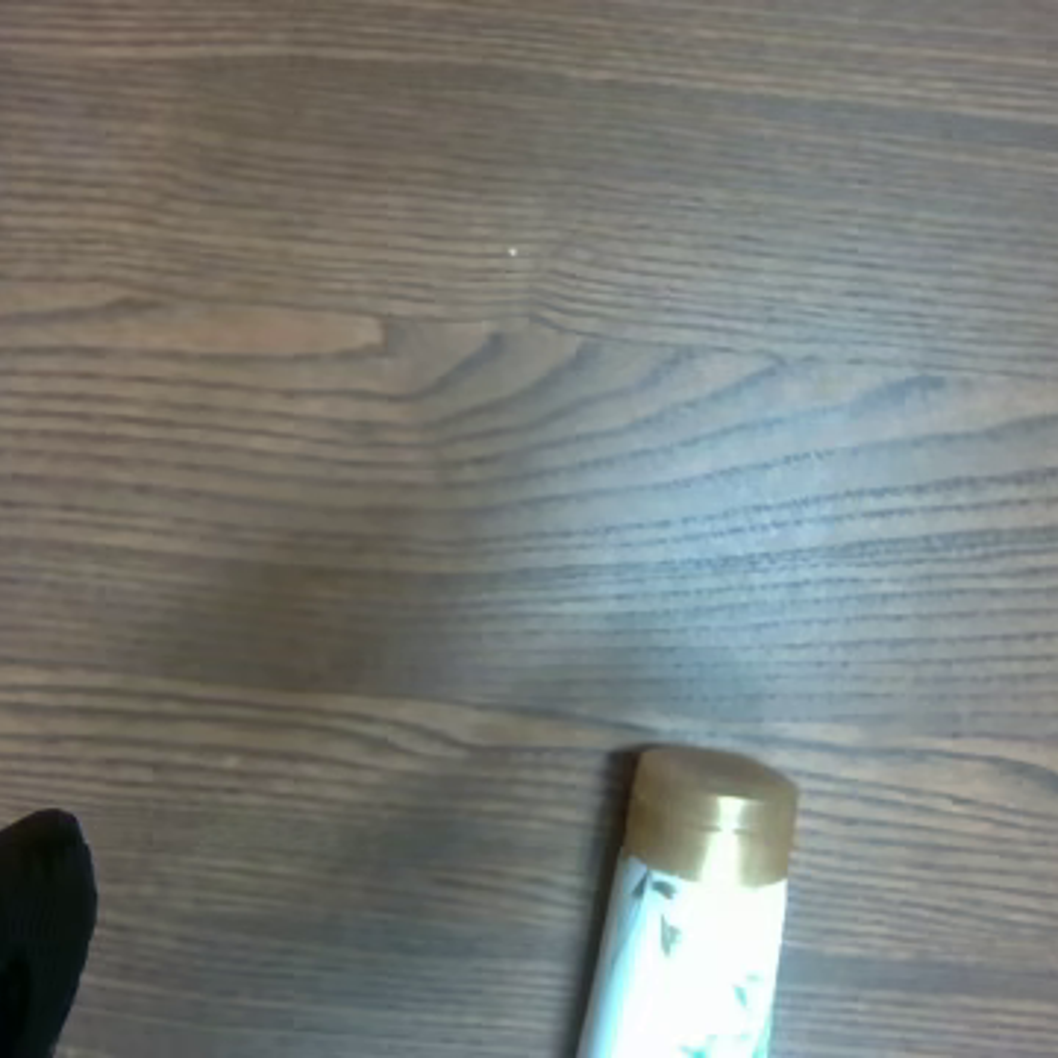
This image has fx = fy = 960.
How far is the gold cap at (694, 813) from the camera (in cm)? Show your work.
Physical size ≈ 4.6 cm
Edge pixels: (629, 803), (792, 830)
Size in pixels = √((792 - 629)² + (830 - 803)²) = 165 px
Distance from the camera = focal length · physical size / size in pixels = 960 · 4.6 / 165 = 26.8 cm
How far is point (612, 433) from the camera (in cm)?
31.1
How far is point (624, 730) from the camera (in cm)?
30.6
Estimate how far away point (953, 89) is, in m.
0.323
